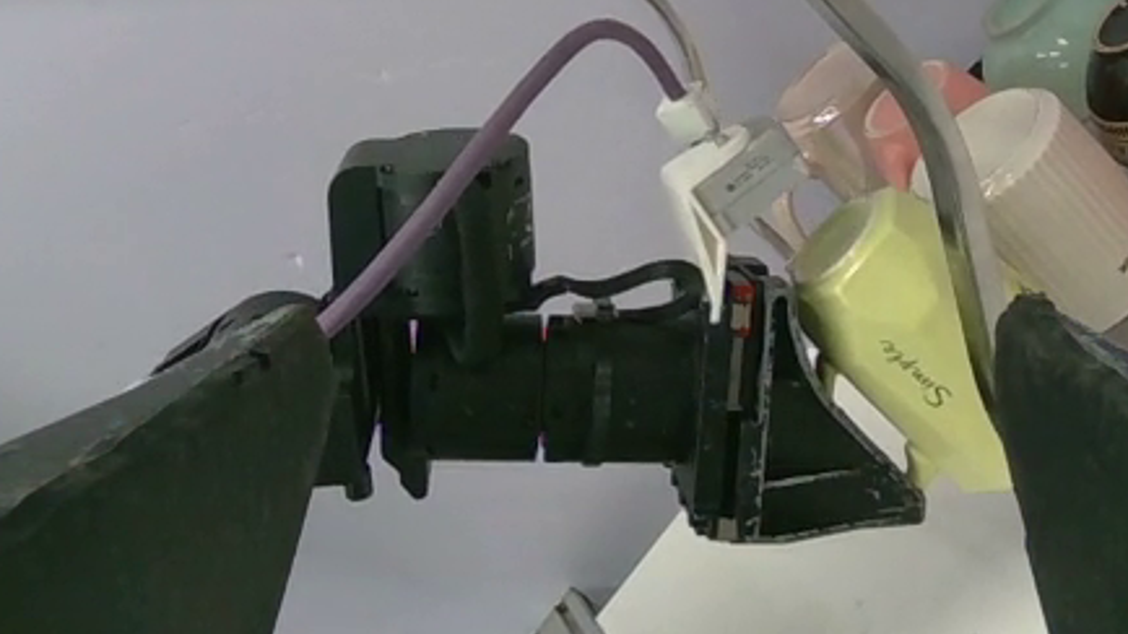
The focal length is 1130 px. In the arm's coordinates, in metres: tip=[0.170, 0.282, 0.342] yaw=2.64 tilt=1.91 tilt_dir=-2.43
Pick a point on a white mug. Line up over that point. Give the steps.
White mug: at (1069, 209)
Going straight down, the gripper lands: below the image
Gap right in the image ≈ 0.040 m
Gap up in the image ≈ 0.317 m
Image right, in the arm's axes = (cos(yaw), sin(yaw)) = (cos(2.64), sin(2.64)) = (-0.877, 0.481)
Image up, in the arm's axes = (-sin(yaw), cos(yaw)) = (-0.481, -0.877)
Move = gap right × image right + gap up × image up = 0.040 × (-0.877, 0.481) + 0.317 × (-0.481, -0.877) = (-0.188, -0.259) m
Goal = tip + move = (0.170, 0.282) + (-0.188, -0.259) = (-0.018, 0.023) m
Distance to move = √((-0.188)² + (-0.259)²) = 0.320 m
Lined up to begin with (within 0.02 m)? 0.320 ≥ 0.02, so no
